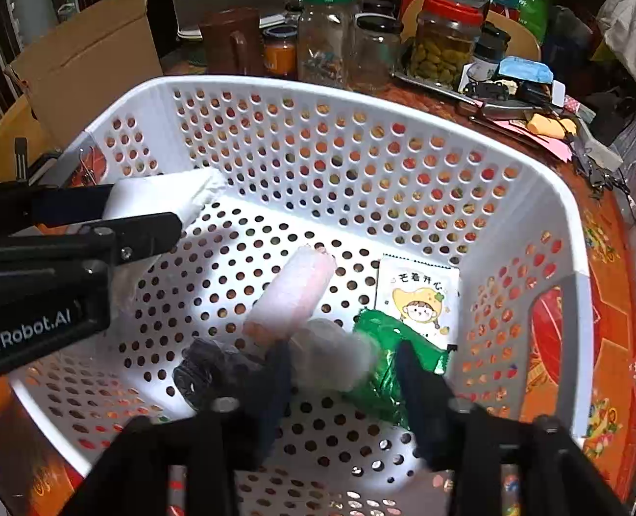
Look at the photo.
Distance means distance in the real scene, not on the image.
Checking: how far is point (238, 381) from point (377, 53)?
Answer: From point (238, 381) to point (377, 53) it is 38.7cm.
Checking: how far is point (372, 331) from point (333, 338)?
Answer: From point (372, 331) to point (333, 338) it is 3.0cm.
Checking: how far is point (386, 187) from point (500, 100)?
Answer: From point (386, 187) to point (500, 100) it is 29.2cm.
Looking from the camera, how much further away is point (377, 53) than point (386, 187)?
Answer: The difference in camera distance, point (377, 53) minus point (386, 187), is 11.9cm.
I need to know: is point (238, 381) over 20cm from the camera?
Answer: no
Who is nearer to the camera, point (372, 331) or point (242, 58)?
Answer: Of point (372, 331) and point (242, 58), the one in front from the camera's view is point (372, 331).
the depth at point (500, 100)?
Answer: Along the camera's viewing axis, point (500, 100) is 31.9cm out.
